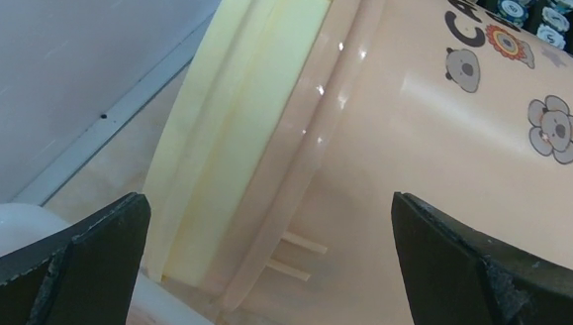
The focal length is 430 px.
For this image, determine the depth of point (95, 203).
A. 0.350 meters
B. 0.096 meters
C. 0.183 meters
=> A
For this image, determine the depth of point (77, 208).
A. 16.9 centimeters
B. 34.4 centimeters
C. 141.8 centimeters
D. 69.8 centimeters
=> B
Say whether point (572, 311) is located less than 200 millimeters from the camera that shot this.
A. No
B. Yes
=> B
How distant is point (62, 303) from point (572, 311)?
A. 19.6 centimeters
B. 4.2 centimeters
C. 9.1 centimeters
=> C
